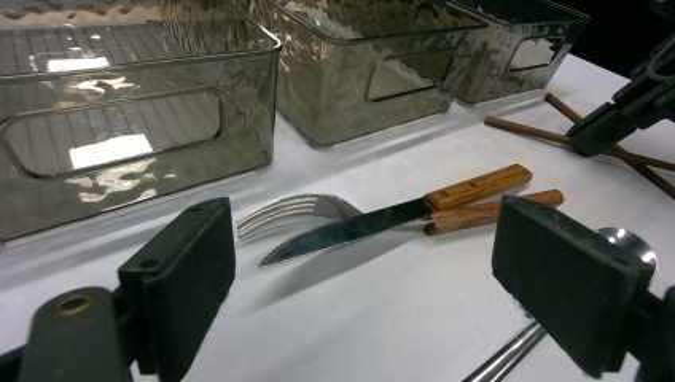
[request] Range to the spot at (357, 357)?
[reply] Maybe 143 mm.
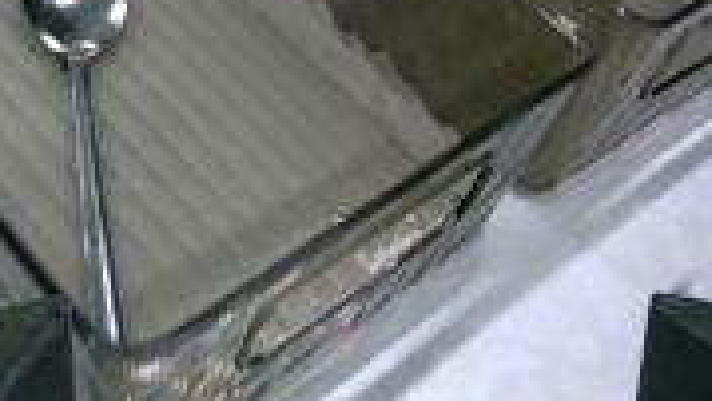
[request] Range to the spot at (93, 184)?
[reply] Maybe 260 mm.
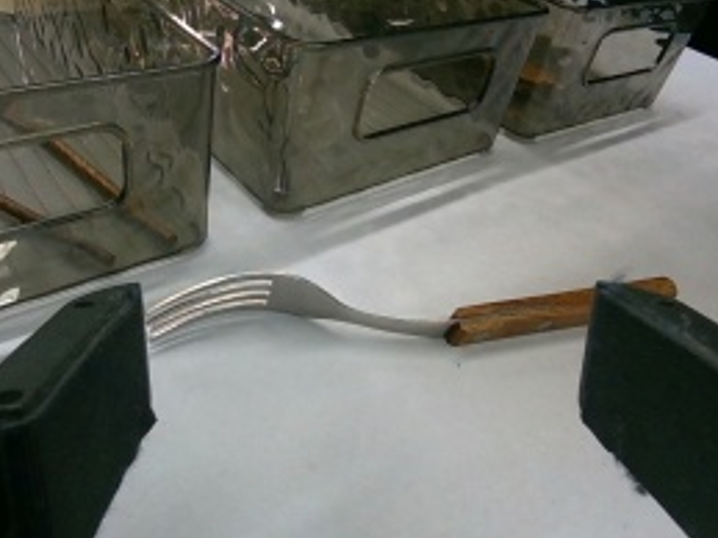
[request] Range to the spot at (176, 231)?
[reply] Maybe 220 mm.
